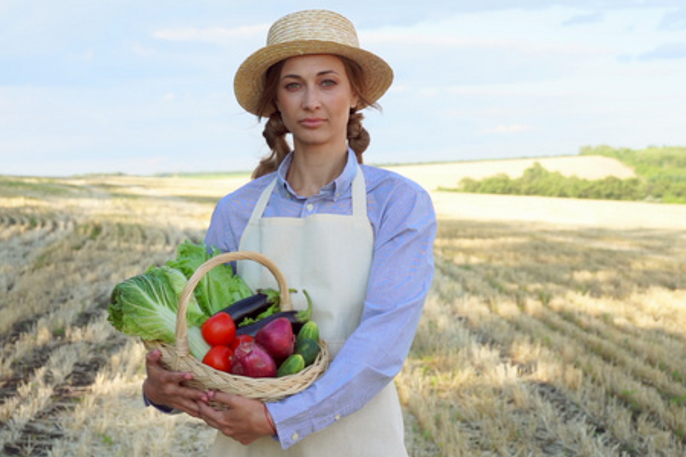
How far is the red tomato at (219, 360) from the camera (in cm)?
213.9
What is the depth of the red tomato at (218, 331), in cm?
224.2
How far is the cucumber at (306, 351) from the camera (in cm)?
216.2
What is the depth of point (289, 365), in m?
2.09
